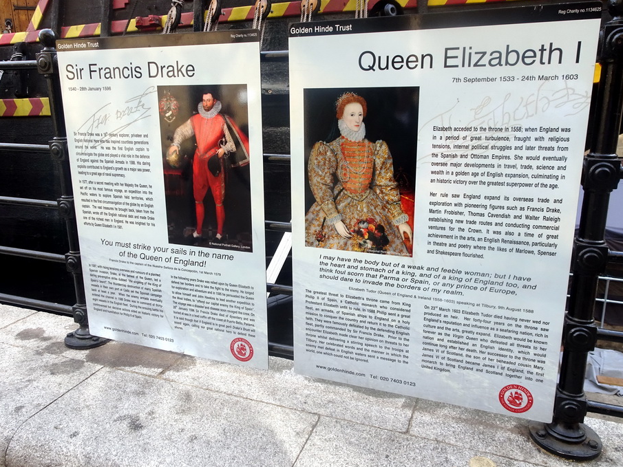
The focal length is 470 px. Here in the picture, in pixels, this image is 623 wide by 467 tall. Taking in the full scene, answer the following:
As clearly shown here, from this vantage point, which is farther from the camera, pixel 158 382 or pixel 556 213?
pixel 158 382

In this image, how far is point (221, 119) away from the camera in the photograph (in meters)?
1.68

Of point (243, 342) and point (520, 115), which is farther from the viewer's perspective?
point (243, 342)

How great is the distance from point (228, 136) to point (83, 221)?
83 centimetres

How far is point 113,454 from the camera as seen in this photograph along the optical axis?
5.21ft

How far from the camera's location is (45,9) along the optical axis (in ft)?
18.2

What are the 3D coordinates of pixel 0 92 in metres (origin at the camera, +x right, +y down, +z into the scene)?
(-4.05, -1.84, 5.99)

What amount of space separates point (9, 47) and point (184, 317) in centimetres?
571

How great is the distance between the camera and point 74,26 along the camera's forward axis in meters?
5.41

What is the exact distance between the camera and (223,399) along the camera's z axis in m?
1.87

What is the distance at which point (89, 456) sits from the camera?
5.20 ft

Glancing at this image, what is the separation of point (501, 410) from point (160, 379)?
1349 millimetres

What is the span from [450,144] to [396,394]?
1042mm

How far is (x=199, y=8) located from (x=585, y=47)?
4.24 metres

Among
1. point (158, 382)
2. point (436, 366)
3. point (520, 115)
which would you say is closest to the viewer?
point (520, 115)

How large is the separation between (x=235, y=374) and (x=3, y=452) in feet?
2.85

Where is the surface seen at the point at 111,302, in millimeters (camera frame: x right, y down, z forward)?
(-896, 310, 2088)

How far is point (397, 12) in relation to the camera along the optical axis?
4102 millimetres

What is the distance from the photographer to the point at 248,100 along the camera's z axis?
1.63m

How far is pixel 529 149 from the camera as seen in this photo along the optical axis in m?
1.33

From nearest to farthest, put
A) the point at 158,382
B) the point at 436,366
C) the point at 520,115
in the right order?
the point at 520,115 < the point at 436,366 < the point at 158,382

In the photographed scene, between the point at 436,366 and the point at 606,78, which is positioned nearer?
the point at 606,78

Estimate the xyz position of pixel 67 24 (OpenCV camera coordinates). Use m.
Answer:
(-2.93, -2.50, 5.50)
